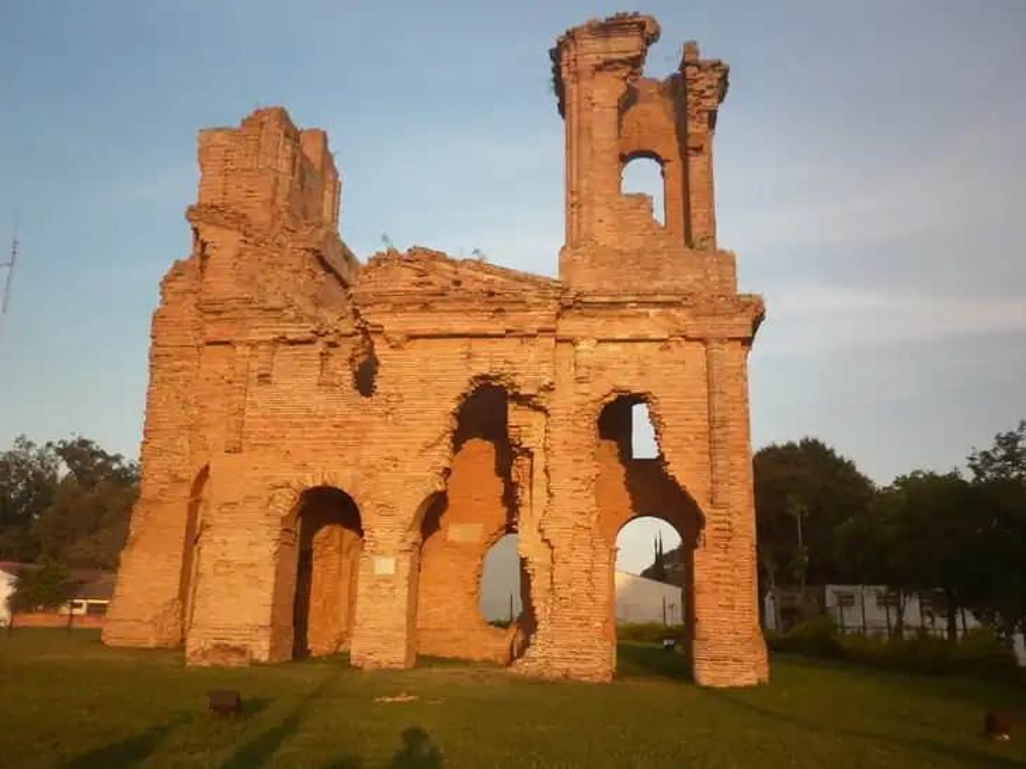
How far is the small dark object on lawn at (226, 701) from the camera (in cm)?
881.2
